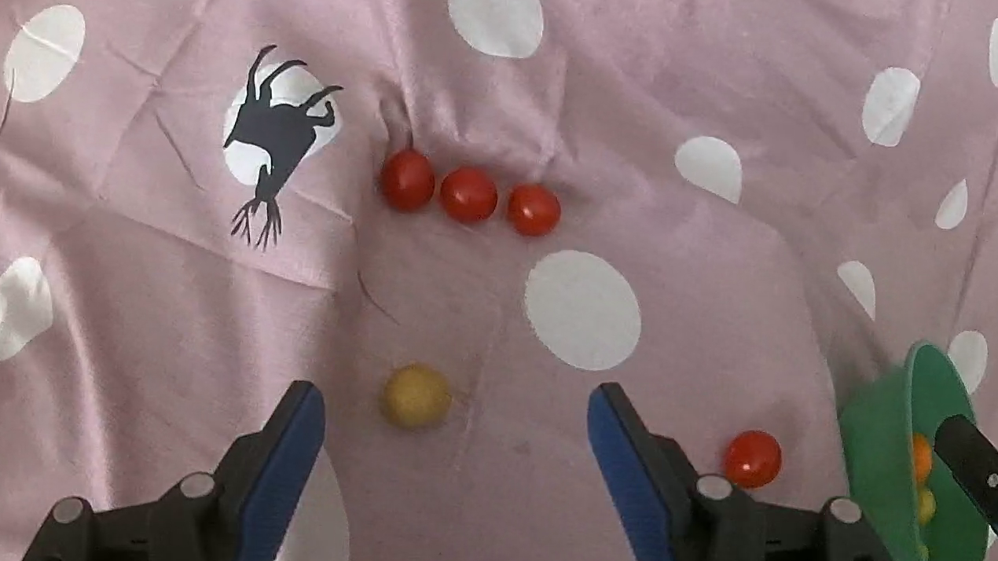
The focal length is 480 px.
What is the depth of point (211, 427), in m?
0.162
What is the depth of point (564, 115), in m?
0.258
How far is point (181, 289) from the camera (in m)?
0.187
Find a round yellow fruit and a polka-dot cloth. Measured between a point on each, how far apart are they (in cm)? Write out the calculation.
Round yellow fruit: pixel (414, 394), depth ≈ 17.4 cm
Polka-dot cloth: pixel (794, 124), depth ≈ 28.5 cm
Offset in the image plane ≈ 30.6 cm
Depth offset = 28.5 − 17.4 = 11.1 cm
Total distance = √(offset in the image plane² + depth offset²) = √(30.6² + 11.1²) = 32.6 cm
